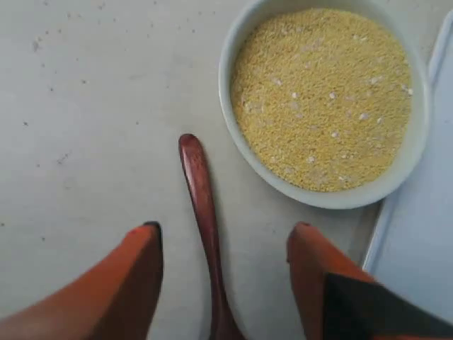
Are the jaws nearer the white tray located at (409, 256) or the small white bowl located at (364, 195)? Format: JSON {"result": "small white bowl"}
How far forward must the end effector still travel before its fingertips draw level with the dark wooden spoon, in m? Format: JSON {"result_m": 0.053}
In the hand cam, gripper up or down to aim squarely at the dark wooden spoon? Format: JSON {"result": "down"}
